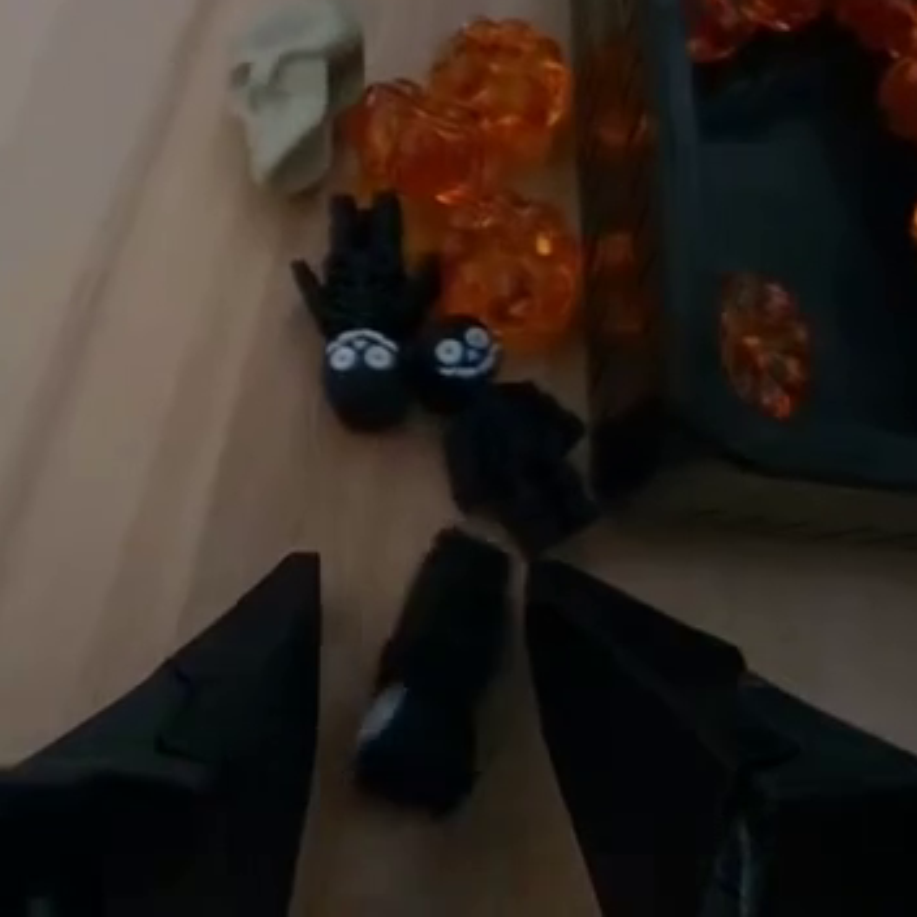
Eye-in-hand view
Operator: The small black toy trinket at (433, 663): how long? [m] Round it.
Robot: 0.03 m
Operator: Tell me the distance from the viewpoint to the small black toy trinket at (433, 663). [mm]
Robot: 101 mm
